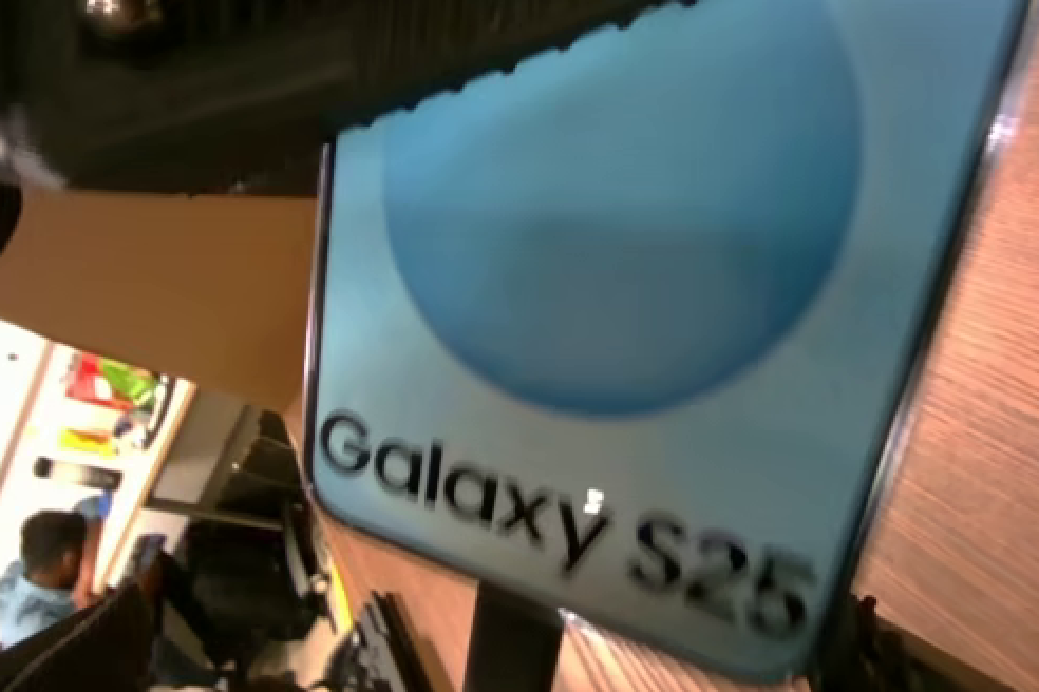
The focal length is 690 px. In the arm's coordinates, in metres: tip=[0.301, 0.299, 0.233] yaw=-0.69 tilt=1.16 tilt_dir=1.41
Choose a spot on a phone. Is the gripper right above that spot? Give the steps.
Phone: pixel (640, 241)
Spot straight below the gripper: (479, 629)
Error right in the image ≈ 0.046 m
Error up in the image ≈ 0.031 m
Image right, in the arm's axes = (cos(yaw), sin(yaw)) = (cos(-0.69), sin(-0.69)) = (0.771, -0.637)
Image up, in the arm's axes = (-sin(yaw), cos(yaw)) = (0.637, 0.771)
Move = error right * image right + error up * image up = 0.046 * (0.771, -0.637) + 0.031 * (0.637, 0.771) = (0.055, -0.005) m
Target = tip + move = (0.301, 0.299) + (0.055, -0.005) = (0.356, 0.294) m
Length of the move = sqrt(0.055^2 + (-0.005)^2) = 0.055 m
Lined up (within 0.02 m)? 0.055 >= 0.02, so no
